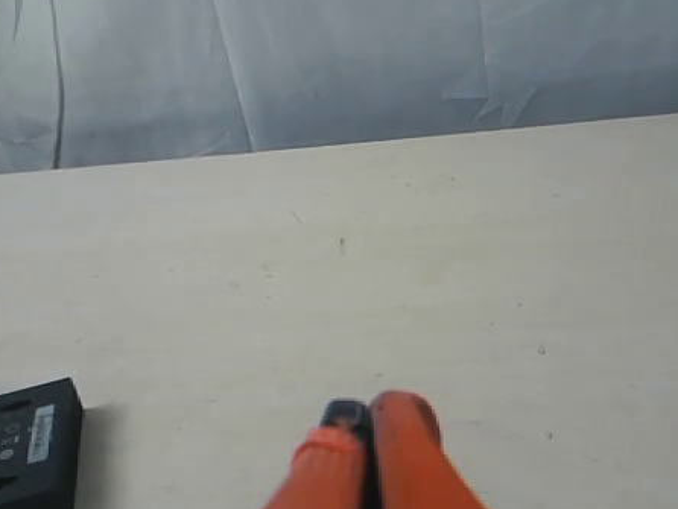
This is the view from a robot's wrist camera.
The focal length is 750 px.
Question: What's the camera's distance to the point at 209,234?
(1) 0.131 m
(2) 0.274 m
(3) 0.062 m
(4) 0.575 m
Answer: 4

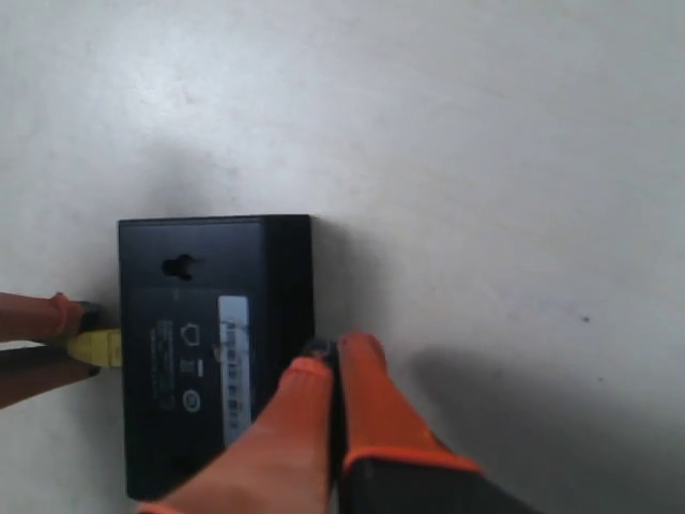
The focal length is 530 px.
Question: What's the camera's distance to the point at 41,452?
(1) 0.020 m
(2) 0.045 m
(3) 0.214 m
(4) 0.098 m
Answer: 3

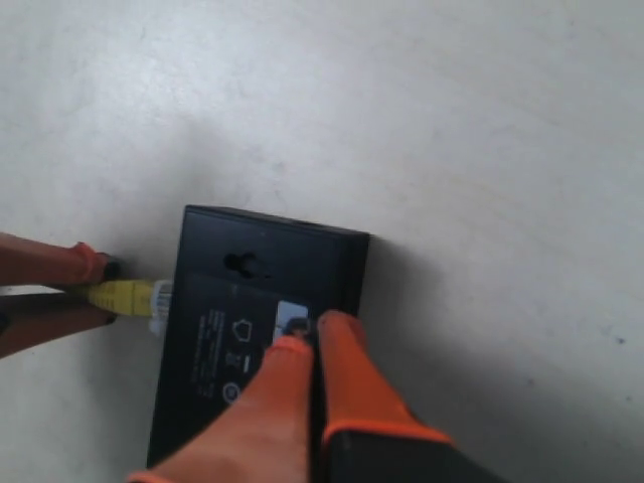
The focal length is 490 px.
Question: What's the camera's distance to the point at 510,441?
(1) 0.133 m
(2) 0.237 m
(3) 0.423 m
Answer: 1

